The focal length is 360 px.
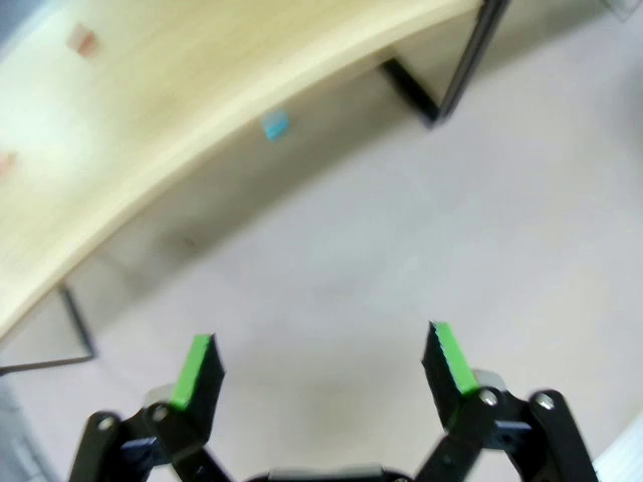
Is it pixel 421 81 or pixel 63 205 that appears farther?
pixel 421 81

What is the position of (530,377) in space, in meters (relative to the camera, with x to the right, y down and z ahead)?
(0.199, 0.124, 0.291)

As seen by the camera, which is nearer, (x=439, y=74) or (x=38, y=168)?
(x=38, y=168)

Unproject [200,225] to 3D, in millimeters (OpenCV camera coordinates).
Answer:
(-112, -19, 325)

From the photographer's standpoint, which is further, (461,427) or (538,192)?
(538,192)

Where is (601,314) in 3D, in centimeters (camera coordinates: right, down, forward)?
(28.9, 7.1, 29.3)

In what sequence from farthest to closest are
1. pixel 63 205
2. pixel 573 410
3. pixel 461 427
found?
pixel 573 410 → pixel 63 205 → pixel 461 427

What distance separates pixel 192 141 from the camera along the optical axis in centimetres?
16.2

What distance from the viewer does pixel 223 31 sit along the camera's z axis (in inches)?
6.63

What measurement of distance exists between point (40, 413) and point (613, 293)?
657 mm

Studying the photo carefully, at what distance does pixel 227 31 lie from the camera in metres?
0.168

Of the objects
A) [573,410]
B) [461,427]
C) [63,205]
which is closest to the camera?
[461,427]

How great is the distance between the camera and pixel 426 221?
315 mm

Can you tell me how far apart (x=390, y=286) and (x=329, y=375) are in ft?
0.306

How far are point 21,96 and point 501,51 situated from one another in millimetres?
455

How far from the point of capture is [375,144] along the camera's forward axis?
0.326 meters

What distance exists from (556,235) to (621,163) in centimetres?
14.5

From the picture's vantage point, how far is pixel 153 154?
0.535ft

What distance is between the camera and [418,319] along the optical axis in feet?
1.000

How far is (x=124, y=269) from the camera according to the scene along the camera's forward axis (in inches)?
12.76

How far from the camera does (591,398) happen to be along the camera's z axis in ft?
0.921

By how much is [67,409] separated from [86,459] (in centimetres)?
34.9

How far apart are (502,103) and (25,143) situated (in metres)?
0.415
